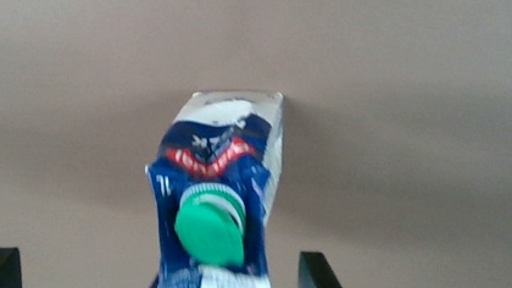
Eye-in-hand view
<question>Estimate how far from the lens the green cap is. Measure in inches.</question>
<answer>8.0 in</answer>
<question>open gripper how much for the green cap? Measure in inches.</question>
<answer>1.2 in</answer>
